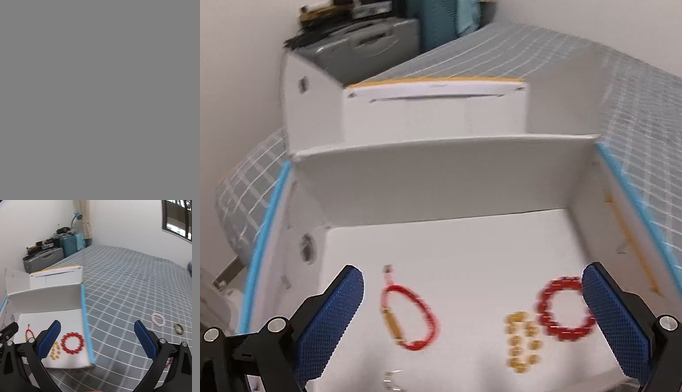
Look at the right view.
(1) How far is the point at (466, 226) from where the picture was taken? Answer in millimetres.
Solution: About 335mm from the camera.
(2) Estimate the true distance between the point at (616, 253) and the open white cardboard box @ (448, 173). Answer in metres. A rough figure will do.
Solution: About 0.20m apart.
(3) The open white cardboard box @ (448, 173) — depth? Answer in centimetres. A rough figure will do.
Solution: About 29cm from the camera.
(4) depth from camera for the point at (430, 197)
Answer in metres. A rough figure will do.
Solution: The point at (430, 197) sits about 0.31m away.
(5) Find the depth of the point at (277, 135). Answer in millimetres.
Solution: 497mm or so.
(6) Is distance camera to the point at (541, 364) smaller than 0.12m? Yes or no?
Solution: No
